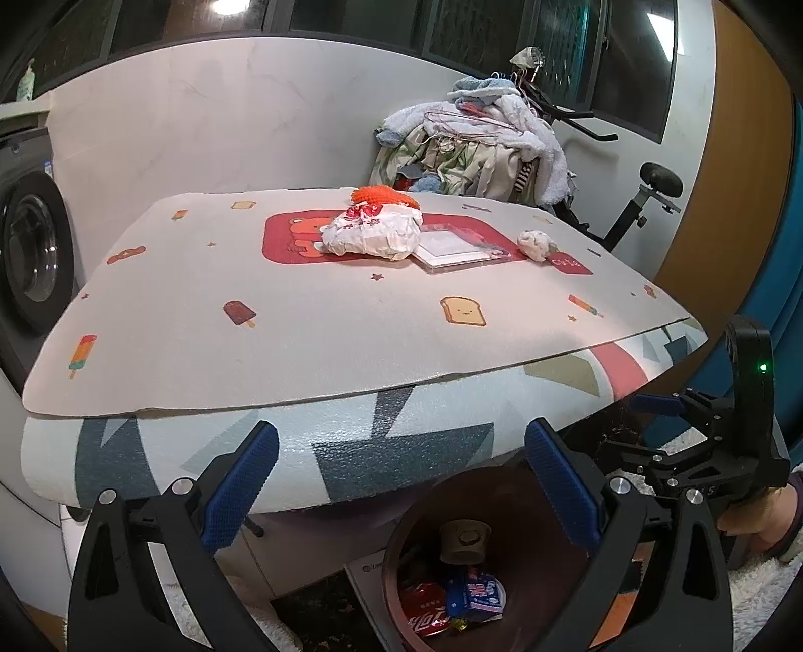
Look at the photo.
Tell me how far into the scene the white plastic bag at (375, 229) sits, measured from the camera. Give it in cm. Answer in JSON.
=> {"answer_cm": 31.9}
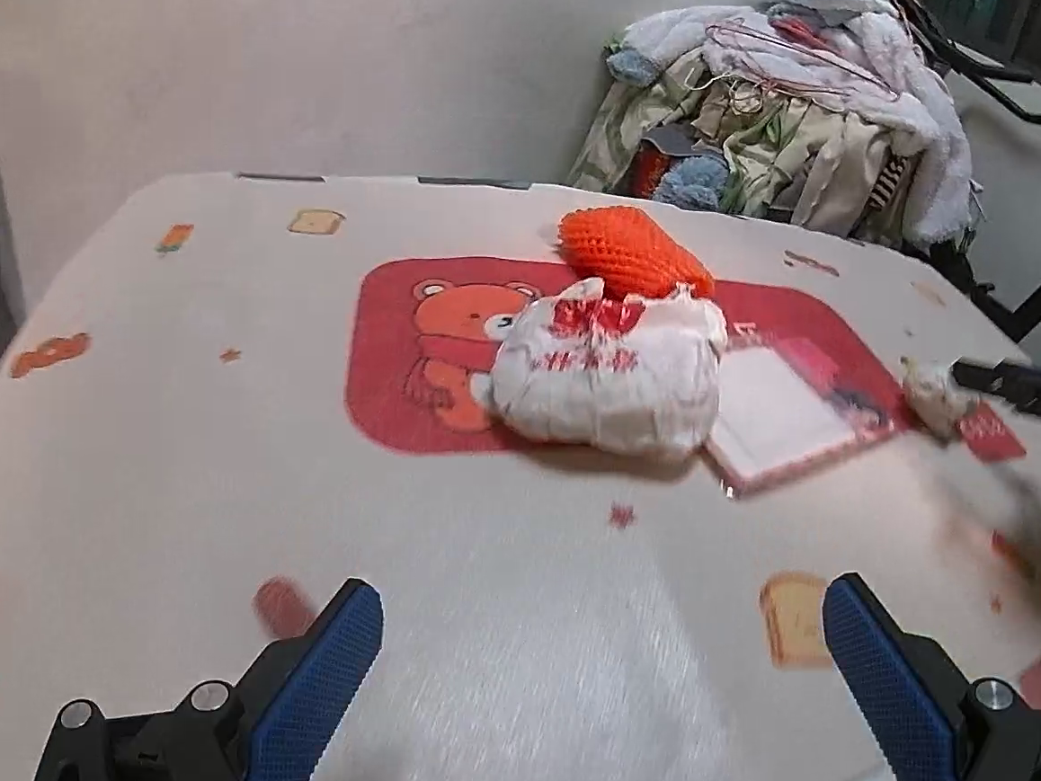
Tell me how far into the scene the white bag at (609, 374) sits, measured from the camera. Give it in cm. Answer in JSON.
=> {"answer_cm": 24.5}
